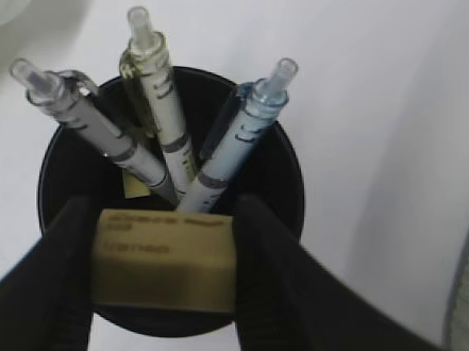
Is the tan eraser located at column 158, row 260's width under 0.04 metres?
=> yes
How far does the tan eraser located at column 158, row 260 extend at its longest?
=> around 2.9 centimetres
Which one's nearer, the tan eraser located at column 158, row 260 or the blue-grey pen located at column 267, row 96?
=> It's the tan eraser.
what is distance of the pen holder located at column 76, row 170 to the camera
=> 18.6 centimetres.
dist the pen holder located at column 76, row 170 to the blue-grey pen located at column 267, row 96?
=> About 7.8 centimetres apart.
